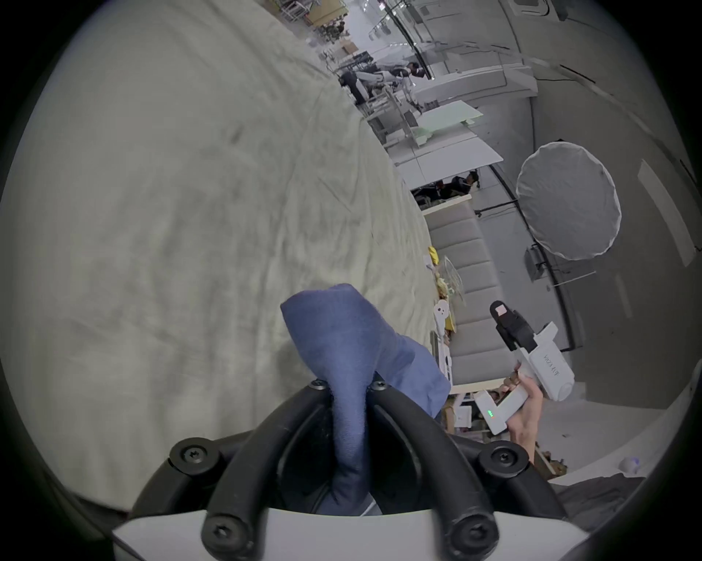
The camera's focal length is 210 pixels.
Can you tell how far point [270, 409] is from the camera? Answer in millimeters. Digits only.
133
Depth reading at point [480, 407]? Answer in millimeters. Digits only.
278
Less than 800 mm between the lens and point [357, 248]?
yes
